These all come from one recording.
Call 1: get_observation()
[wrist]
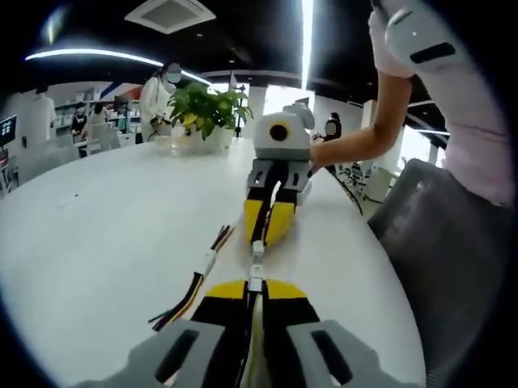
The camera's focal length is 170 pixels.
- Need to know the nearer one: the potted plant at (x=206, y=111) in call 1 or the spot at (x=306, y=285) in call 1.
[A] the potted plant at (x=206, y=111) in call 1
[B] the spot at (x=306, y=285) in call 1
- [B] the spot at (x=306, y=285) in call 1
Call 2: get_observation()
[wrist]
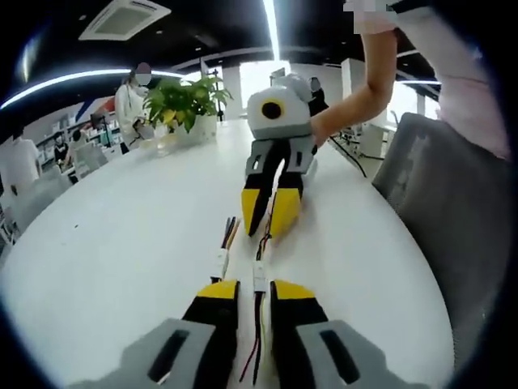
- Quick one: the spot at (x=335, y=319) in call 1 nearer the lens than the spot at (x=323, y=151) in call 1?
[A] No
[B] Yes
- [B] Yes
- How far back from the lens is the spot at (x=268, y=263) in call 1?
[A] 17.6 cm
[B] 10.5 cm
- [A] 17.6 cm
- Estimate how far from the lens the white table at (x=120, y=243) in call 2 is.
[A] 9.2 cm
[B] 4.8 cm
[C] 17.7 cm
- [C] 17.7 cm
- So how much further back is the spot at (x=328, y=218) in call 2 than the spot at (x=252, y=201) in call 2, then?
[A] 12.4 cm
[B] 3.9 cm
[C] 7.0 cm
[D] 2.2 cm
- [B] 3.9 cm
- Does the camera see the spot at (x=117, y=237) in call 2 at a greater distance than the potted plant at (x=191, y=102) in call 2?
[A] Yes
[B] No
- [B] No
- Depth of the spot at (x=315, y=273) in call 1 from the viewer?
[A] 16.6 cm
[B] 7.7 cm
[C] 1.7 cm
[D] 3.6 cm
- [A] 16.6 cm
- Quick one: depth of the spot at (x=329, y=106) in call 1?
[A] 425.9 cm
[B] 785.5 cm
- [A] 425.9 cm
